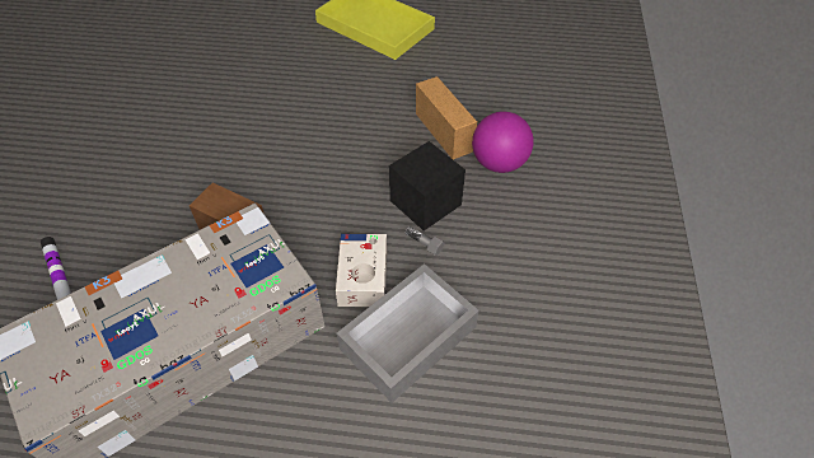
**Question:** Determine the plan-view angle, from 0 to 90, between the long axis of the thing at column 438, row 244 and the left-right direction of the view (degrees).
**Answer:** approximately 36 deg

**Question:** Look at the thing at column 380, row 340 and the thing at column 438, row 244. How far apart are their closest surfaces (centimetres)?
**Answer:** approximately 2.9 cm

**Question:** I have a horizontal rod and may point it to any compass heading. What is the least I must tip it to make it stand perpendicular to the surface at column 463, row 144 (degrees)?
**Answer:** approximately 0 deg

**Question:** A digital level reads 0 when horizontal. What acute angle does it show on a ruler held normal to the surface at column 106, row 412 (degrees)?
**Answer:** approximately 0 deg

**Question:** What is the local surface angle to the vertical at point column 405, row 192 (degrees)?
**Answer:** approximately 0 deg

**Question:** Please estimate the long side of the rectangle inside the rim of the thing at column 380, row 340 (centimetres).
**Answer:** approximately 9.3 cm

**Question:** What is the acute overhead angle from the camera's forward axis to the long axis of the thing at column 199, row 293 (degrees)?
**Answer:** approximately 54 deg

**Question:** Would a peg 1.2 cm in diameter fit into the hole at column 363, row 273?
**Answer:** yes

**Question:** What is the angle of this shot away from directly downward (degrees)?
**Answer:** approximately 38 deg

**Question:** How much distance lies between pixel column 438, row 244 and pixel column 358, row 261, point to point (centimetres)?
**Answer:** approximately 8.3 cm

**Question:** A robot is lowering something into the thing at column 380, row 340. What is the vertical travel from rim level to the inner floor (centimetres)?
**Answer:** approximately 2.4 cm

